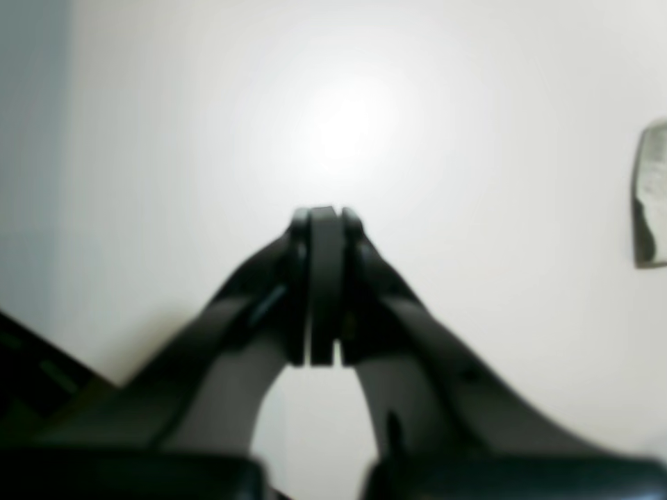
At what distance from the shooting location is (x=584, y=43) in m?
0.270

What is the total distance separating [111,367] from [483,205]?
21.1cm

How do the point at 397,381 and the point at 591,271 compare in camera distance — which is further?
the point at 591,271

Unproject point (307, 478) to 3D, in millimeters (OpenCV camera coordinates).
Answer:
(-13, 110, 179)

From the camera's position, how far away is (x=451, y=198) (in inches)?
8.70

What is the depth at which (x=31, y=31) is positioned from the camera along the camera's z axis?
0.157 metres

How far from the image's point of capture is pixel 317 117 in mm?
198

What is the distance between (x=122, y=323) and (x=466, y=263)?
180 mm

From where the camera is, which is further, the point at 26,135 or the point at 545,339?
the point at 545,339

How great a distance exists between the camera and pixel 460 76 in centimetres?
23.1

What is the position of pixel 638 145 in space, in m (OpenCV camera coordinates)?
(0.220, -0.075, 0.280)

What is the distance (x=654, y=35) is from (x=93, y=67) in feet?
1.272

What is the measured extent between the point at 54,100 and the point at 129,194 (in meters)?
0.050

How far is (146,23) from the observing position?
17.3 centimetres

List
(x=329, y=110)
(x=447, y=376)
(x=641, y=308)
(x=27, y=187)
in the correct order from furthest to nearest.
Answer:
(x=641, y=308) → (x=329, y=110) → (x=27, y=187) → (x=447, y=376)

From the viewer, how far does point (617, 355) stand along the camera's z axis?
0.253 meters

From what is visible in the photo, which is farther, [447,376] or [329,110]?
[329,110]

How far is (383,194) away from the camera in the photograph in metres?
0.206

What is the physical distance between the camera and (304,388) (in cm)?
18.2

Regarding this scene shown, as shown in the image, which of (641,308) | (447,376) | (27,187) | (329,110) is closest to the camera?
(447,376)

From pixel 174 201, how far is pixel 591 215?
25.9 cm

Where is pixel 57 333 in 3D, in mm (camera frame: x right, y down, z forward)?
(-115, 35, 151)

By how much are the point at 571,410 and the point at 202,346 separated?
25.4cm
